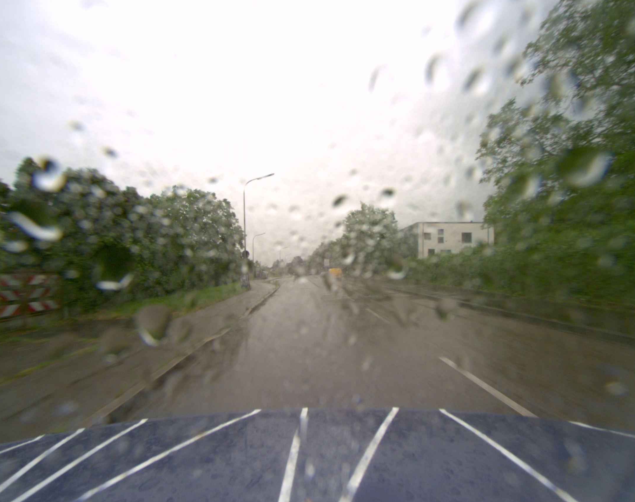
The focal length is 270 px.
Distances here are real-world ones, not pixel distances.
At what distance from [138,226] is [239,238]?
80.6 ft

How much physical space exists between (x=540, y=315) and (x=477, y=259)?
226 inches

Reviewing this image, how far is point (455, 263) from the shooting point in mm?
19003

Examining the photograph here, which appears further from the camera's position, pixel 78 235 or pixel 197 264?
pixel 197 264

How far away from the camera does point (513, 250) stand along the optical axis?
13.5 metres

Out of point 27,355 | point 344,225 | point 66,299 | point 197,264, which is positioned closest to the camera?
point 27,355

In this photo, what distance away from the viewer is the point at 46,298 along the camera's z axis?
707cm

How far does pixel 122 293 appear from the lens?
32.9 ft

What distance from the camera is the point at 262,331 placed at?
292 inches

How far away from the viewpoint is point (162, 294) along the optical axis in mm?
14050

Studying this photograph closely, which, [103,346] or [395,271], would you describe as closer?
[103,346]

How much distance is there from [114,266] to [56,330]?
9.35 feet

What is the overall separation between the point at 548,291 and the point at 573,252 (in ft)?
5.44

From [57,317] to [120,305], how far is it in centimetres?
272

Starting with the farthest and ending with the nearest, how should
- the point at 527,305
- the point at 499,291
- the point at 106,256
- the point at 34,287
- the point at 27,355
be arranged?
1. the point at 499,291
2. the point at 527,305
3. the point at 106,256
4. the point at 34,287
5. the point at 27,355

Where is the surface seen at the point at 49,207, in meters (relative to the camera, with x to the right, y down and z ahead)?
(-9.19, -1.47, 8.92)

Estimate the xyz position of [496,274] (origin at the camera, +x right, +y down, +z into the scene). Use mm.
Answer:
(9005, 1231, 13978)

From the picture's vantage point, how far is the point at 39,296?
6.86 metres

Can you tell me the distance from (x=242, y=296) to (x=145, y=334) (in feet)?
31.3

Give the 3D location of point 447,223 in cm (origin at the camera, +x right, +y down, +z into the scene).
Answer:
(2416, -499, 5205)

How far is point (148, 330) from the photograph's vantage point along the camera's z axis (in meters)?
7.04

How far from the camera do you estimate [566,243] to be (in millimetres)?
10405

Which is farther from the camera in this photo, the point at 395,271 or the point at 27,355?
the point at 395,271
